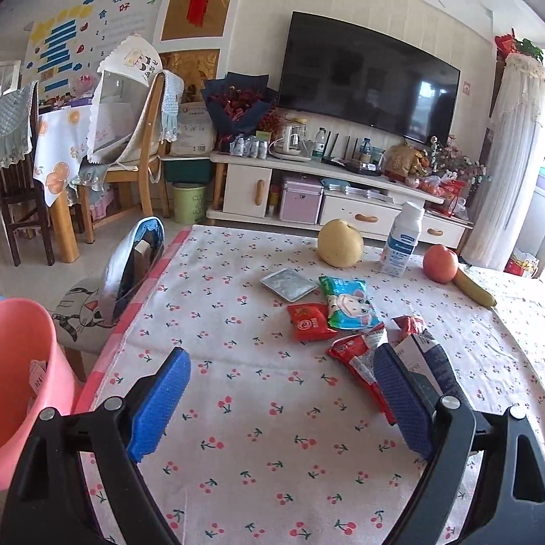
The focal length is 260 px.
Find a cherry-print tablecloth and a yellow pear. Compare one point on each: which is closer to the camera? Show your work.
Cherry-print tablecloth: pixel (242, 409), depth ≈ 21.1 cm
Yellow pear: pixel (339, 243), depth ≈ 41.5 cm
Comparison: 21.1 < 41.5
Answer: cherry-print tablecloth
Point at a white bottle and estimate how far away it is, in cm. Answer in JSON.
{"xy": [401, 238], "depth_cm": 41.6}
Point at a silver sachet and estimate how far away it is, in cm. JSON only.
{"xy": [288, 283], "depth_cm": 37.0}
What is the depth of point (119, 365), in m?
0.219
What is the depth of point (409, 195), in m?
1.440
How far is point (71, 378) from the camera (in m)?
0.185
